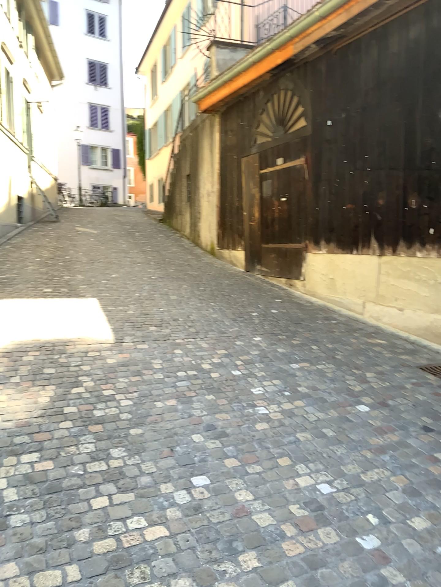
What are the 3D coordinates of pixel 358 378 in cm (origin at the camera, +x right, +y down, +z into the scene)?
(118, 75, 421)

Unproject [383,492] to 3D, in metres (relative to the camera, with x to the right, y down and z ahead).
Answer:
(0.87, 1.08, 2.63)

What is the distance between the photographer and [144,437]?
304 centimetres

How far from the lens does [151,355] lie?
4.46m

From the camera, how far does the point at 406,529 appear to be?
2.35m

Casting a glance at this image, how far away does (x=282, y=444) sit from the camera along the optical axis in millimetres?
3062

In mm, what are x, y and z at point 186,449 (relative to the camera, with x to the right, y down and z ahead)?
(-212, 947, 2934)

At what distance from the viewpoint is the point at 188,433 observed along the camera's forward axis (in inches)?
123

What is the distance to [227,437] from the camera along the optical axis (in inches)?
122

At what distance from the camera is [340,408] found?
11.9 feet

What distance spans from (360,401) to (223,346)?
5.07 ft

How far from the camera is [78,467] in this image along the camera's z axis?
269 cm

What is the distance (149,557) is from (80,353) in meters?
2.56

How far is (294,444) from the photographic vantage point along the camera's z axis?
307 cm

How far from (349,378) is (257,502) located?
6.48 ft

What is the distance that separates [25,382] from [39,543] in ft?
5.76

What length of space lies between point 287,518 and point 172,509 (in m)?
0.56
